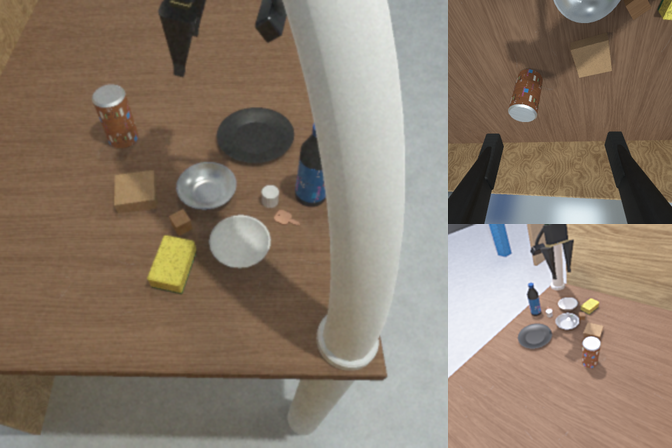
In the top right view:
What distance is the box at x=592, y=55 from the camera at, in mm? Depth: 369 millimeters.
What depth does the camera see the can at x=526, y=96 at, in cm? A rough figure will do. 38 centimeters.
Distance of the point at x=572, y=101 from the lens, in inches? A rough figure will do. 21 inches or so.
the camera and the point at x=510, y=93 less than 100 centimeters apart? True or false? true
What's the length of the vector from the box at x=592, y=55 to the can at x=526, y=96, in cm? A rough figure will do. Around 16 centimeters, point to point.
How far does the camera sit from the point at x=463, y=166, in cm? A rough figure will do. About 75 centimeters from the camera.
